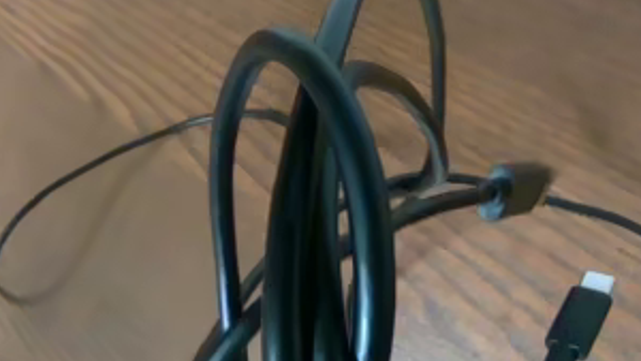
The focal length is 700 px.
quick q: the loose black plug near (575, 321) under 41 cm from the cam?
yes
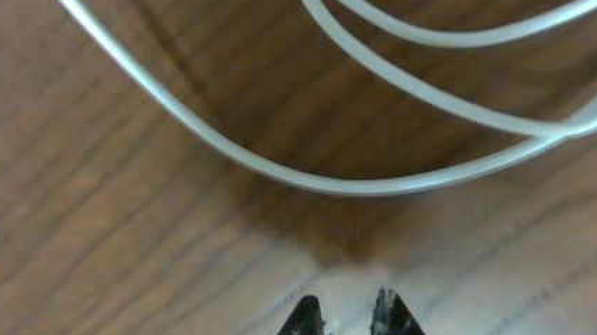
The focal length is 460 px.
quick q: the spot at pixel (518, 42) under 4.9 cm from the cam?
no
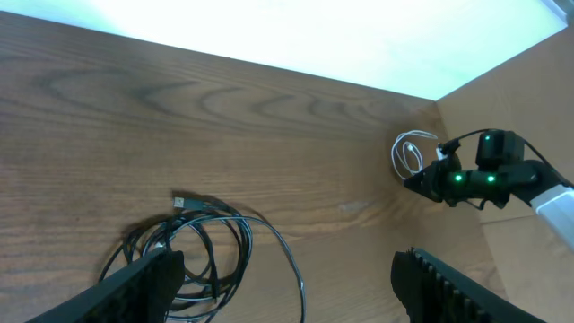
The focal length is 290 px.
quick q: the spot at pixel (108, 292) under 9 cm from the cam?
yes
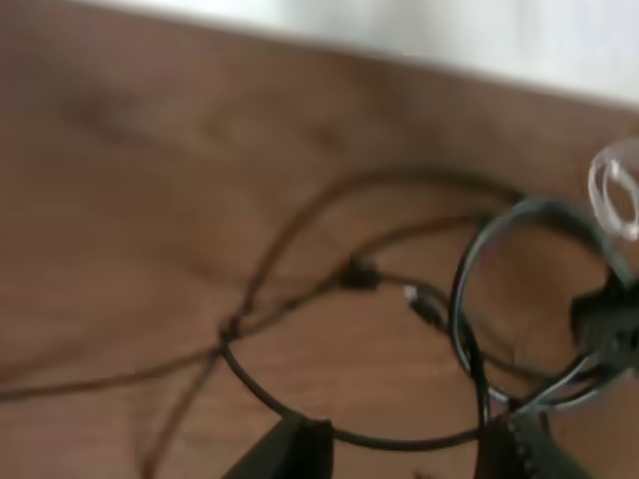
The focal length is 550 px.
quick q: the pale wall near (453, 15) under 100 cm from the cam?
yes
